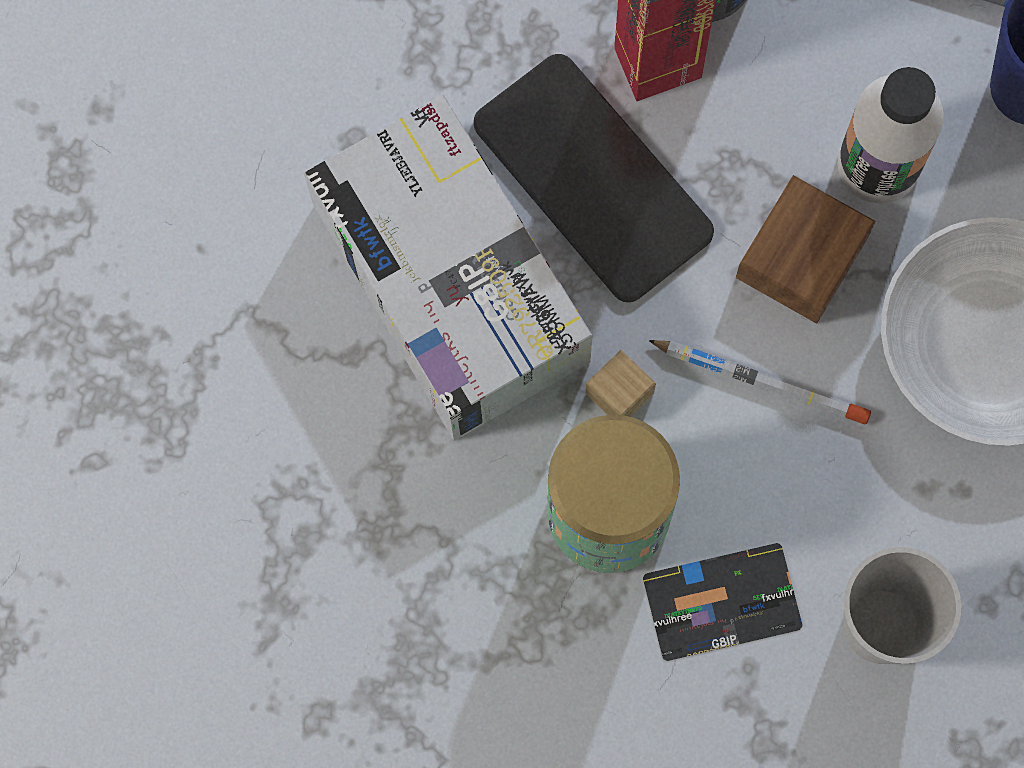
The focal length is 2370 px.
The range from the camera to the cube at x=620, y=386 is 1.42 meters.
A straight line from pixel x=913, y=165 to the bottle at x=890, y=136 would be 0.04 meters long.
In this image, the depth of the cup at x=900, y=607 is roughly 1.41 meters.
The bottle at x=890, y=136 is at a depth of 1.38 meters.
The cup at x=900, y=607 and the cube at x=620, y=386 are 0.21 meters apart.
